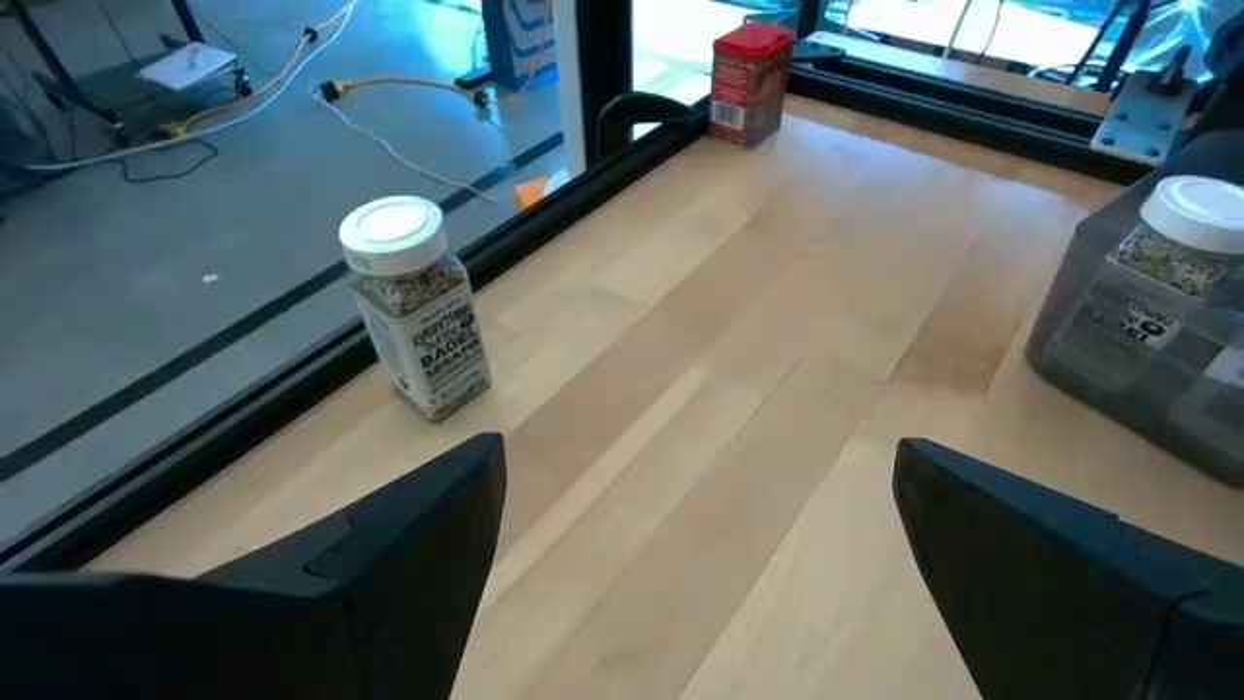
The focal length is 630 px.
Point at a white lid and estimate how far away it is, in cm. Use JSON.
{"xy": [393, 230], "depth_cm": 26.9}
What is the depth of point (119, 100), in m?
2.44
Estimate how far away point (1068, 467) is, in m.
0.31
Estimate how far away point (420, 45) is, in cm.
308.8
